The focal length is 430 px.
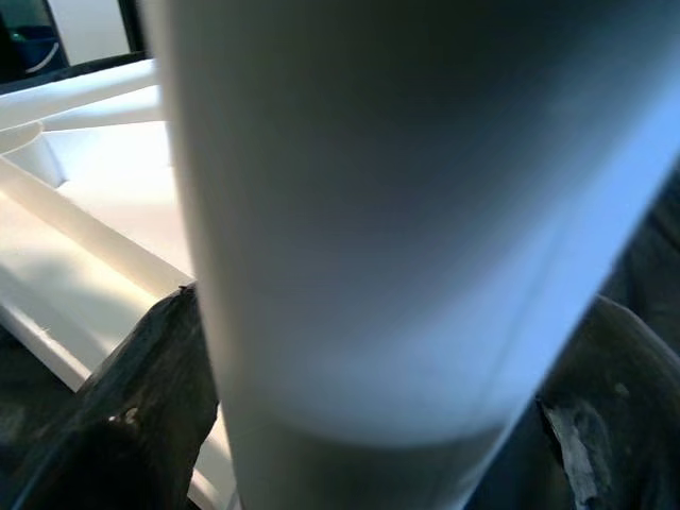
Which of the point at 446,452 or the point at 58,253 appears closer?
the point at 446,452

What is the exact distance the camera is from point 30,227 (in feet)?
0.702

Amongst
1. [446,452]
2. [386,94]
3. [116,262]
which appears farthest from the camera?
[116,262]

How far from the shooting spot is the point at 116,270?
19.4cm

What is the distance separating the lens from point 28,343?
162mm

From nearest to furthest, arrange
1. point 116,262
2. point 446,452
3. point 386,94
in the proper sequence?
point 386,94 → point 446,452 → point 116,262

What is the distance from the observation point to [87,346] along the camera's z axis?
158mm

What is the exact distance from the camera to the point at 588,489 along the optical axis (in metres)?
0.068

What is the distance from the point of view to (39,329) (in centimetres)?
15.9

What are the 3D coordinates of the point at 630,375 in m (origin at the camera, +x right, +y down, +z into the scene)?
(0.042, 0.019, 0.062)

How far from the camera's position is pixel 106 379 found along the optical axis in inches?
2.39

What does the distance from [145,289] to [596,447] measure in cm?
17.3

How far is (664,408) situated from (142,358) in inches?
2.90

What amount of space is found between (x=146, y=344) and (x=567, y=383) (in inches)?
2.67

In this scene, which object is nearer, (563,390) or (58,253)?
(563,390)

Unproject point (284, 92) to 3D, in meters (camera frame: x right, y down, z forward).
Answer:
(-0.006, -0.015, 0.043)

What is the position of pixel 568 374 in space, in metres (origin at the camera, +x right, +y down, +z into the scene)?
(0.037, 0.021, 0.069)

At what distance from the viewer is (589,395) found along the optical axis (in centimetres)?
6.8

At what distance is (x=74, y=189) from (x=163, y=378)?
0.804ft

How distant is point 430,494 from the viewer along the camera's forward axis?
0.220 ft

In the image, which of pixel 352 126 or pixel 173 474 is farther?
pixel 173 474
